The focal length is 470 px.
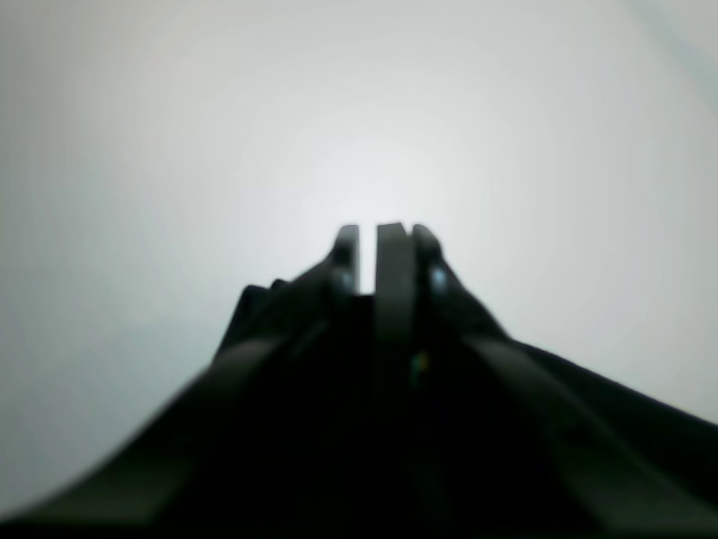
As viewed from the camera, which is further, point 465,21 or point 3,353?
point 465,21

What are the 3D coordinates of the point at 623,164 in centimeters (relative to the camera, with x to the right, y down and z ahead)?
(11.5, -4.5, 20.0)

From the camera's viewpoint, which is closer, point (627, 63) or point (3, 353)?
point (3, 353)

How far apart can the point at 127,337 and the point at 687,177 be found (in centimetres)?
23.4

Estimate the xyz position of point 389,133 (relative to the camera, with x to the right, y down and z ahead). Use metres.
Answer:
(0.013, -0.056, 0.196)

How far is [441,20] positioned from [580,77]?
0.226ft

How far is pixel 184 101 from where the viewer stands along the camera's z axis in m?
0.193

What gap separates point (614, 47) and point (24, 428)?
28.6cm

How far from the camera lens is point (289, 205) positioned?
7.15 inches

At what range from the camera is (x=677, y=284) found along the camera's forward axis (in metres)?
0.183

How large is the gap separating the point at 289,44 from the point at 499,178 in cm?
10.7

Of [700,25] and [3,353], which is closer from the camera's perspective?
[3,353]

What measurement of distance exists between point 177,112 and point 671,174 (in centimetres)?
21.0

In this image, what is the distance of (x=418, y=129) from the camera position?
7.77 inches

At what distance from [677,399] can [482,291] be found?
83 mm

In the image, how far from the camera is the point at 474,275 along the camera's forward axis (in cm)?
17.8

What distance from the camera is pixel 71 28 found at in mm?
201

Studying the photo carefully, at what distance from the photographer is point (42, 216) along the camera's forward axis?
0.568 feet

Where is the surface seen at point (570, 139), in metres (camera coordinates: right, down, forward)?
(0.092, -0.056, 0.202)

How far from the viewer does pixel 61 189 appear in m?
0.177

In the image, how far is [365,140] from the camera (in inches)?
7.62
